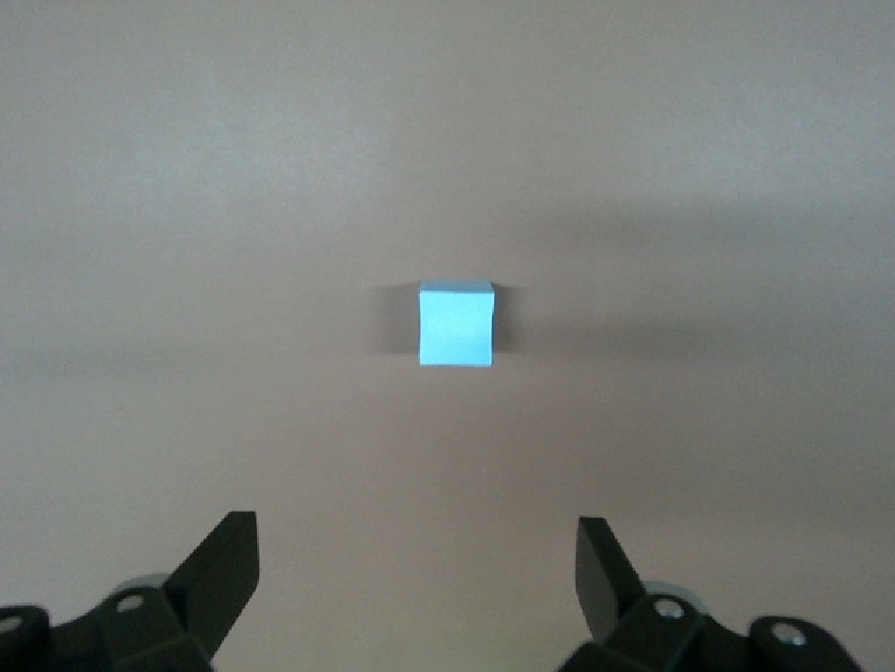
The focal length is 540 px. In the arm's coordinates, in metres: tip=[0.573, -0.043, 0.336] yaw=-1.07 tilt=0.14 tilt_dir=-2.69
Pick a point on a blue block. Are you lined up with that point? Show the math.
Blue block: pixel (455, 308)
Where the gripper would land: (441, 340)
Offset right in the image: about 0.012 m
Offset up in the image: about 0.026 m
Image right, in the arm's axes = (cos(yaw), sin(yaw)) = (cos(-1.07), sin(-1.07)) = (0.480, -0.877)
Image up, in the arm's axes = (-sin(yaw), cos(yaw)) = (0.877, 0.480)
Move = offset right * image right + offset up * image up = 0.012 * (0.480, -0.877) + 0.026 * (0.877, 0.480) = (0.029, 0.002) m
New position = tip + move = (0.573, -0.043) + (0.029, 0.002) = (0.602, -0.041) m
Distance to move = sqrt(0.029^2 + 0.002^2) = 0.029 m
Lined up (within 0.02 m)? 0.029 >= 0.02, so no
